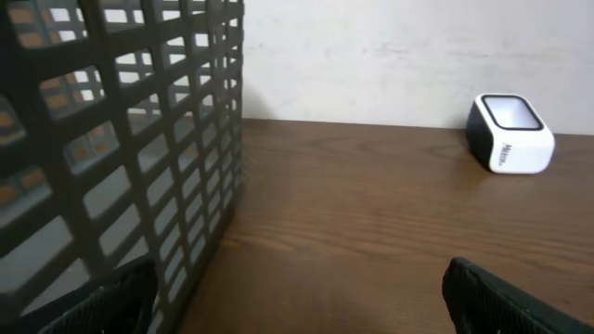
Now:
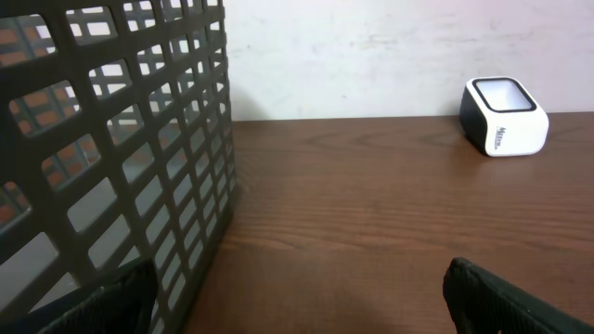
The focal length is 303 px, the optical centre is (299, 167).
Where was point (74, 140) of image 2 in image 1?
[96, 126]
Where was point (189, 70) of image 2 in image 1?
[207, 65]
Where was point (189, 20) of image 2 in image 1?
[211, 15]
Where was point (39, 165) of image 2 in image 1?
[61, 148]
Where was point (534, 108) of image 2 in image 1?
[541, 127]
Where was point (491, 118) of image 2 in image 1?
[498, 134]
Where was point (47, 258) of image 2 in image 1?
[61, 242]
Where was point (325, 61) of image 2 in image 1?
[336, 65]
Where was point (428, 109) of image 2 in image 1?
[434, 120]
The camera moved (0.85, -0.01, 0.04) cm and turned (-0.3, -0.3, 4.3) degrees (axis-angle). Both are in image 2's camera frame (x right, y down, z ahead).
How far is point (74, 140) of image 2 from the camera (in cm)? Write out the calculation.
In image 1: (96, 126)
Lens distortion: small
Corrected for the turn = (96, 126) rotated by (0.3, 0.3, -4.3) degrees = (96, 140)
Disparity in x = 96 - 74 = 22 px
Pixels from centre = 96 - 299 = -203 px
Depth = (focal length * move right - pixels from centre * move ahead) / disparity = (303 * 0.85 - (-203) * 0.04) / 22 = (257.55 - (-8.12)) / 22 = 265.67 / 22 = 12.1 cm
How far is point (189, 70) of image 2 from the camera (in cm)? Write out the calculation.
In image 1: (207, 65)
Lens distortion: small
Corrected for the turn = (207, 65) rotated by (0.3, 0.3, -4.3) degrees = (201, 71)
Disparity in x = 201 - 189 = 12 px
Pixels from centre = 201 - 299 = -98 px
Depth = (focal length * move right - pixels from centre * move ahead) / disparity = (303 * 0.85 - (-98) * 0.04) / 12 = (257.55 - (-3.92)) / 12 = 261.47 / 12 = 21.8 cm
